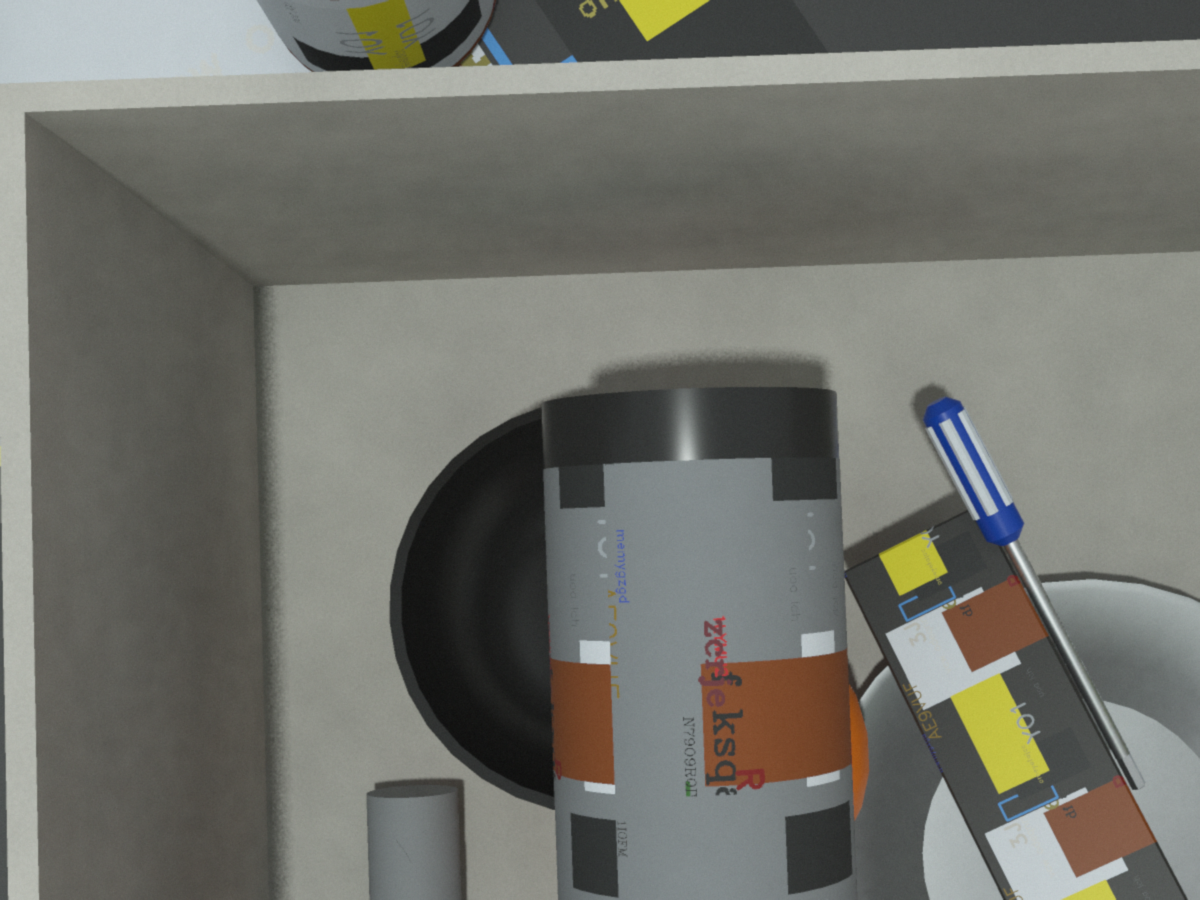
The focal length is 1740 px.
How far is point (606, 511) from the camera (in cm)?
36.7
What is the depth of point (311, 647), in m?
0.538
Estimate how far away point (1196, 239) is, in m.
0.522
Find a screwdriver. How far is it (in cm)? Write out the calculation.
Position in the image: (1005, 531)
Endpoints: (935, 400), (1140, 788)
Size in pixels = sqrt((1140 - 935)^2 + (788 - 400)^2) = 439 px
Real size: about 12.2 cm
Depth = focal length * real size / size in pixels = 1740 * 12.2 / 439 = 48.4 cm
